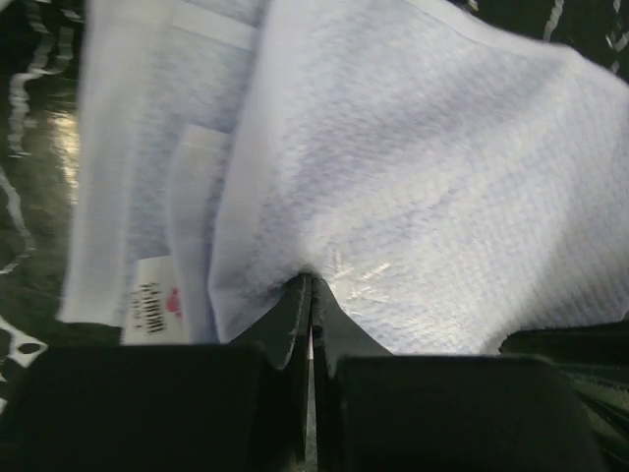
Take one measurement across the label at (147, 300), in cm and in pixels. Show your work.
Physical span ≈ 1.8 cm
Endpoints: (129, 301), (181, 299)
Span in pixels = √((181 − 129)² + (301 − 299)²) = 52 px
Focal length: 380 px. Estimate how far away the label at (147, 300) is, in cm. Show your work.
Depth = focal length × physical span / span in pixels = 380 × 1.8 / 52 = 13.2 cm
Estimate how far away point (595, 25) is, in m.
0.152
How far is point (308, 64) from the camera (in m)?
0.122
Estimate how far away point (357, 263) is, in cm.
15.2
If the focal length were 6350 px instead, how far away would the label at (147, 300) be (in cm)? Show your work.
Depth = focal length × physical span / span in pixels = 6350 × 1.8 / 52 = 219.8 cm
